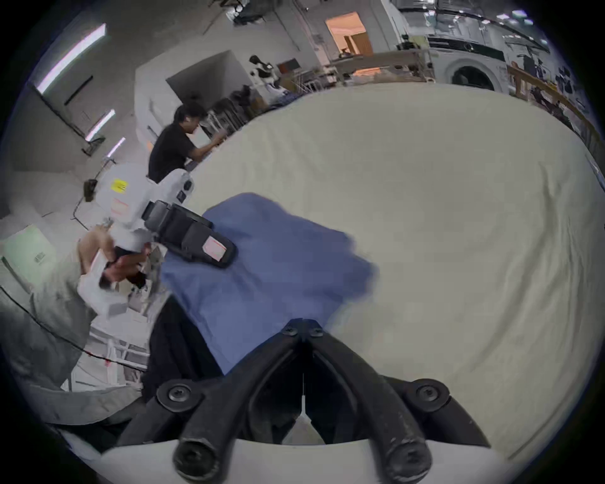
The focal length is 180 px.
In three-dimensional space, how far apart are point (x=442, y=160) and point (x=280, y=140) in centimetres? 45.9
Next, the distance between point (x=411, y=168) and point (x=378, y=111). (Unit: centimetres) 30.8
how far point (x=278, y=148) from point (x=399, y=187)
(Unit: centimetres) 37.6
Estimate how far from the lens point (x=280, y=140) is. (Unit: centimetres) 50.7
Depth of point (x=278, y=148) from the viewer in centimetres? 47.1
What's the range from the camera to point (x=399, y=187) in centimetres? 22.5
depth from camera for point (x=378, y=111)
(Unit: centimetres) 39.3
Is point (x=411, y=168) at less than 44 centimeters from the camera? Reply YES or NO. YES
